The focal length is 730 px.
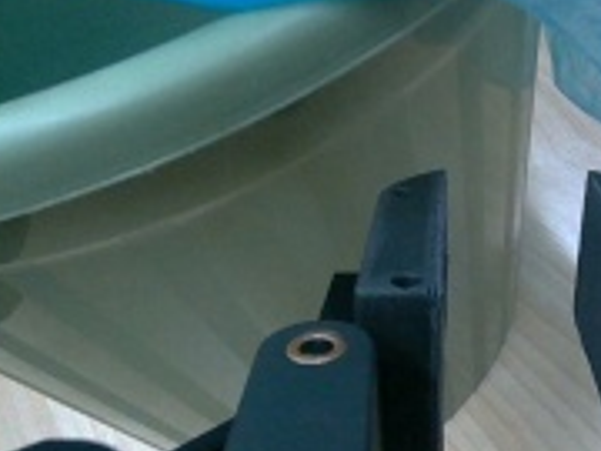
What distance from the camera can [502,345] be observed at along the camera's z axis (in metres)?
0.26

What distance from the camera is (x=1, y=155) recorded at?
2.82 inches

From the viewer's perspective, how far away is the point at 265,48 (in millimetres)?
78

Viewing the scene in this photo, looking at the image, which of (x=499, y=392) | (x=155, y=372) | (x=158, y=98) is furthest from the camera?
(x=499, y=392)

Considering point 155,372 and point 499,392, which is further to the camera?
point 499,392

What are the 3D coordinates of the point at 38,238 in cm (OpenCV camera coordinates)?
(-3.3, 0.2, 10.3)

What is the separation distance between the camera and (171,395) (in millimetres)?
158

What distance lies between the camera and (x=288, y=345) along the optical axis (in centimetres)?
7.3

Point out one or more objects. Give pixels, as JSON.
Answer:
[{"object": "bin", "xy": [151, 218]}]

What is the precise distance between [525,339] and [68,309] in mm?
180

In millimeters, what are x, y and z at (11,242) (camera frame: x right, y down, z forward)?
(-39, 2, 109)

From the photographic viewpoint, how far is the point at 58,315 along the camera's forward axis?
130mm

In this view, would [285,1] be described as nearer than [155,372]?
Yes

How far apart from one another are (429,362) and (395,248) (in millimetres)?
15

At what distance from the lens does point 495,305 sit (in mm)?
220

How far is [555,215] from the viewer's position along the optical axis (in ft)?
0.94

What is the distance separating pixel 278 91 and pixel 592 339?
5.4 cm

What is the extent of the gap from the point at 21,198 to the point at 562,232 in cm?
24.5
